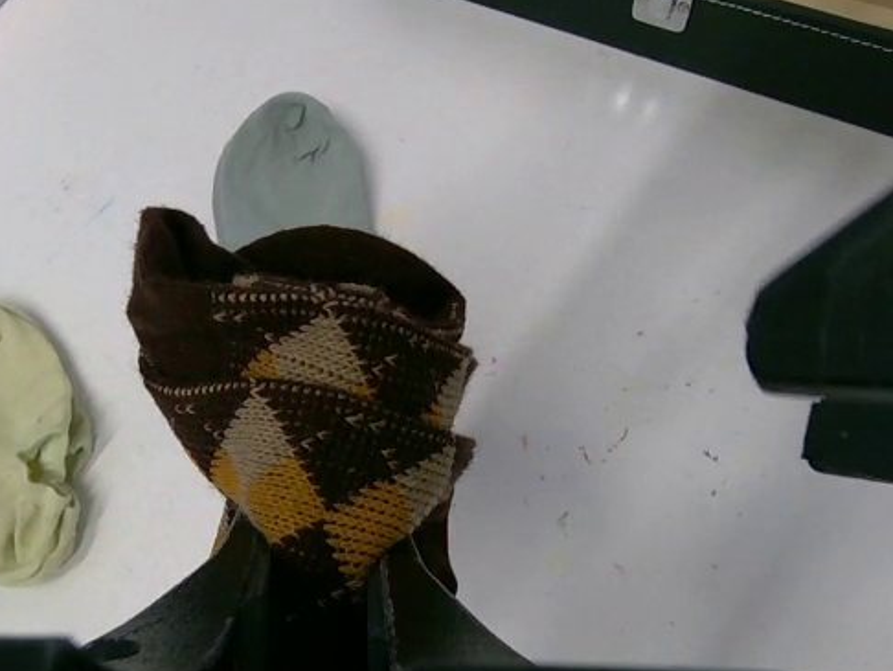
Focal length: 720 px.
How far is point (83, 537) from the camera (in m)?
0.35
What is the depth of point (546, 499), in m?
0.32
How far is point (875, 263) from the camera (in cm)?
7.7
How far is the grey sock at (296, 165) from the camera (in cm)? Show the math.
Physical size ≈ 8.2 cm
Edge pixels: (213, 178), (364, 156)
Size in pixels = sqrt((364 - 213)^2 + (178 - 156)^2) = 153 px
Distance = focal length * physical size / size in pixels = 720 * 8.2 / 153 = 38.6 cm
